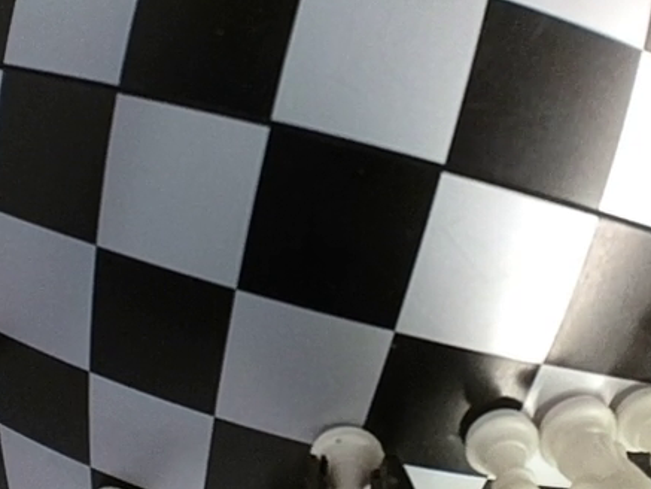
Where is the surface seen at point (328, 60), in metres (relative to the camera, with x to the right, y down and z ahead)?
(0.000, -0.032, 0.083)

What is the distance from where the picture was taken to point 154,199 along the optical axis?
0.09 metres

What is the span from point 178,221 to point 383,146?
0.04 m

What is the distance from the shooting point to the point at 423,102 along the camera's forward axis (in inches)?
3.26

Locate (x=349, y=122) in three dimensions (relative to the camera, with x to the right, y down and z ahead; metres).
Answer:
(0.004, -0.021, 0.085)

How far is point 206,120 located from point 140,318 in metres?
0.04

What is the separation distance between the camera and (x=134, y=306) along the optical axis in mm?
100

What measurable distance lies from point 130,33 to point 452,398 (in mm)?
96

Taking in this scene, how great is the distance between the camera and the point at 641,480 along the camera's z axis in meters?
0.07

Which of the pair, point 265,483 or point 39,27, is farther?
point 265,483

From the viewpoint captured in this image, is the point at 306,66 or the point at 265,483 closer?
the point at 306,66

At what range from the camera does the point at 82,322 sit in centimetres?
10.3

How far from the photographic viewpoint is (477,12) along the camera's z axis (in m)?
0.08

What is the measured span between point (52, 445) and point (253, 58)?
11.1 centimetres

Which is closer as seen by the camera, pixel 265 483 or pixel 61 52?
pixel 61 52

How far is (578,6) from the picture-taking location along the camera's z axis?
7.5 cm

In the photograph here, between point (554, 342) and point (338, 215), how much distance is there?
0.05 m

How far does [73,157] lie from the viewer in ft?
0.30

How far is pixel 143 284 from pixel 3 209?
0.129 ft

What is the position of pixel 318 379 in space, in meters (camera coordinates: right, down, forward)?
(-0.002, 0.027, 0.099)

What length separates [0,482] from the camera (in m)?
0.12
